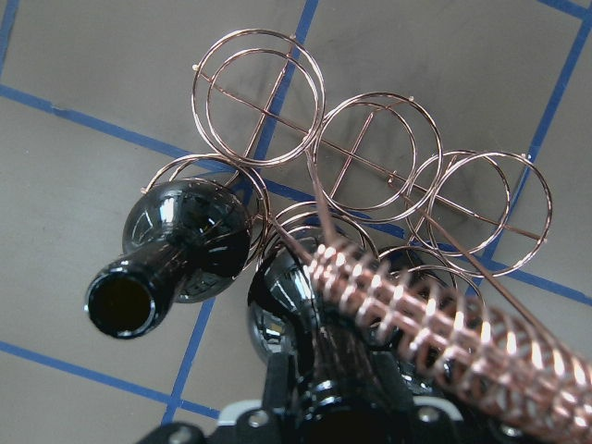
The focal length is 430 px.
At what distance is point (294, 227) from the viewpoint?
37.6cm

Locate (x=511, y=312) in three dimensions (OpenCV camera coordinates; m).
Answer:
(0.208, 0.092, 0.422)

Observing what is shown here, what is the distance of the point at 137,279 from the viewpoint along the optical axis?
150mm

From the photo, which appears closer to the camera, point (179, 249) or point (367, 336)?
point (367, 336)

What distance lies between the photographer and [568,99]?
1.264ft

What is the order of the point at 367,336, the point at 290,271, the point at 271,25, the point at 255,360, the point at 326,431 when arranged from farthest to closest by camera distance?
the point at 255,360, the point at 271,25, the point at 290,271, the point at 367,336, the point at 326,431

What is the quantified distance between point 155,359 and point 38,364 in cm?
11.7

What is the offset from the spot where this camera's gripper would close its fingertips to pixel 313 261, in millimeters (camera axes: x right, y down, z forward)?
(-6, -44, 3)

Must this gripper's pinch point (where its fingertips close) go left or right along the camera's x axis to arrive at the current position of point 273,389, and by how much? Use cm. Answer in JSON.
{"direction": "left", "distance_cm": 1.9}

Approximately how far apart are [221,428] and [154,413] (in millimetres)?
374

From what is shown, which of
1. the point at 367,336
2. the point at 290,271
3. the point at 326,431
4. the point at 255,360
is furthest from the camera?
the point at 255,360

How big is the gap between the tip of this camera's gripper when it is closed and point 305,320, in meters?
0.024

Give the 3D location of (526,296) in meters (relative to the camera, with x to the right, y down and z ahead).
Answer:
(0.221, 0.076, 0.419)

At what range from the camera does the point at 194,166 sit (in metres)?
0.391

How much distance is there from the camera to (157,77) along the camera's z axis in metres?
0.377

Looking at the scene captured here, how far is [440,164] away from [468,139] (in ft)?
0.188

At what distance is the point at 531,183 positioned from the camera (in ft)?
1.305

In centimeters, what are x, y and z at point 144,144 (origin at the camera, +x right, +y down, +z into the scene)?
(-14.2, -6.8, 38.7)

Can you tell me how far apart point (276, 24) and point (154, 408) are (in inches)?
15.27

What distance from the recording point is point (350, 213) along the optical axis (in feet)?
1.316

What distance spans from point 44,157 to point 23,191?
3.8cm

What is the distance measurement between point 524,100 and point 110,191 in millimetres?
386

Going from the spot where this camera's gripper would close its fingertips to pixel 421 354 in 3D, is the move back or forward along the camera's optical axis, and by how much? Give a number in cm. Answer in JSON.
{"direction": "back", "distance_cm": 2.2}

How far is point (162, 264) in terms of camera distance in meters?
0.168

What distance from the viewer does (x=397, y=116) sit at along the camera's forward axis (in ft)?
1.249

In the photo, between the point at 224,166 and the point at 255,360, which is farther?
the point at 255,360

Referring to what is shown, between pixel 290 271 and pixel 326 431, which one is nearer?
pixel 326 431
